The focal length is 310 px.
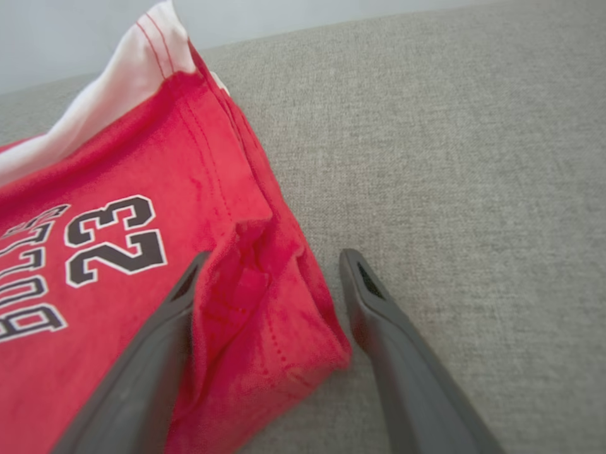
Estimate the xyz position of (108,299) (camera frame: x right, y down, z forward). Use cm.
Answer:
(-6.0, 2.2, 9.1)

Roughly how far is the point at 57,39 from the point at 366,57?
391 mm

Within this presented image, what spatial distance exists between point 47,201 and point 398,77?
0.528 feet

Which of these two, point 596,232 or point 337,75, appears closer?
point 596,232

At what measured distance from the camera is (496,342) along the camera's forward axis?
0.274 ft

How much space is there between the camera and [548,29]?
152 millimetres

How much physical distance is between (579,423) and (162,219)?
0.131 meters

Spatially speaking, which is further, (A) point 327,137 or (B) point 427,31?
(B) point 427,31

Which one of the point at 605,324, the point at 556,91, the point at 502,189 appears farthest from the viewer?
the point at 556,91

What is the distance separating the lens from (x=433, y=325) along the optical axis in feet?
0.286

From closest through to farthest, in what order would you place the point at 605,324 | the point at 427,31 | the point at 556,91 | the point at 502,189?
the point at 605,324 → the point at 502,189 → the point at 556,91 → the point at 427,31

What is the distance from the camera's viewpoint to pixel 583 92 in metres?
0.124

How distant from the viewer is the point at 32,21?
0.316 metres

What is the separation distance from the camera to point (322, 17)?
32.2cm

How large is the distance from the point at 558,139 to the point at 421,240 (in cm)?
6.8

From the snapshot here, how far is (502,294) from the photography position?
8.9 centimetres

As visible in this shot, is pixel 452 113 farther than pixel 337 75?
No

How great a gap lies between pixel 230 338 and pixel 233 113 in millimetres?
95

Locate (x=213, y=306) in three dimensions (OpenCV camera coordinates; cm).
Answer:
(-2.4, 2.1, 8.1)

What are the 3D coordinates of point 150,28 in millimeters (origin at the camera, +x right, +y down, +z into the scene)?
(-57, -75, 111)

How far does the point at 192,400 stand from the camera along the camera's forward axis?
77 mm

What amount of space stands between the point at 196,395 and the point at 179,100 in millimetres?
116

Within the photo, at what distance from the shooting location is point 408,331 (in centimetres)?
7.3
